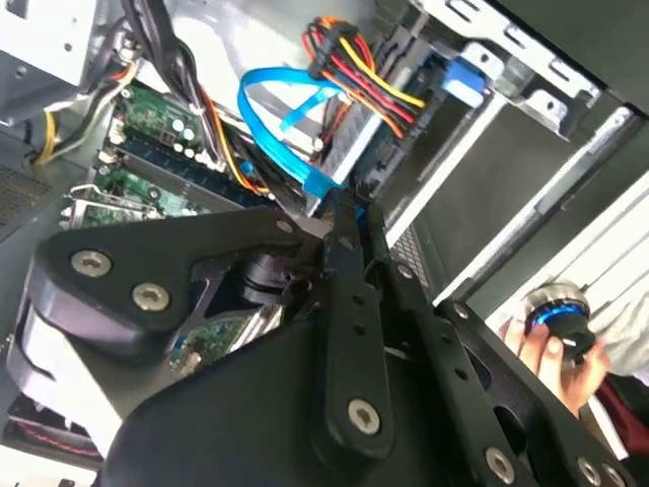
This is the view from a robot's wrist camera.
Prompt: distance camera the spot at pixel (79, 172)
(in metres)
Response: Its depth is about 0.340 metres.

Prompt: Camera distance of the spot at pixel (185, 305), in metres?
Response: Around 0.071 metres.

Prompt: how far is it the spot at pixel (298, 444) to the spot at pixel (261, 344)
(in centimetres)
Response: Around 2.0 centimetres.

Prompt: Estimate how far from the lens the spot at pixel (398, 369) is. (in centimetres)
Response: Roughly 8.7 centimetres from the viewpoint.

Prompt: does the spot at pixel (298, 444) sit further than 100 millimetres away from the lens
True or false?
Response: false

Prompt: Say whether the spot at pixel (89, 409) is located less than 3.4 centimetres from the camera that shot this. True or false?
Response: false

